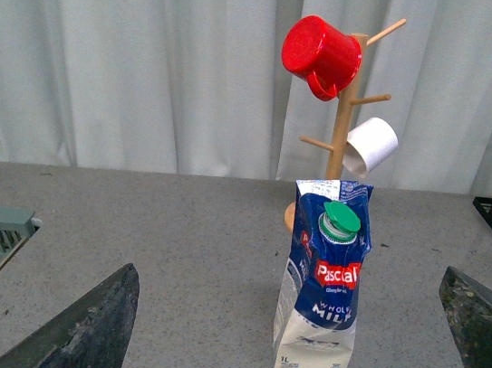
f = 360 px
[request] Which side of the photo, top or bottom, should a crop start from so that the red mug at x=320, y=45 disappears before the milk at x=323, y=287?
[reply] Top
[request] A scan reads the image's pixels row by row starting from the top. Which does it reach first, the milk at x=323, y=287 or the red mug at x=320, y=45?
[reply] The red mug
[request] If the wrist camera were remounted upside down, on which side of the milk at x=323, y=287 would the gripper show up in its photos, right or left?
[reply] Right
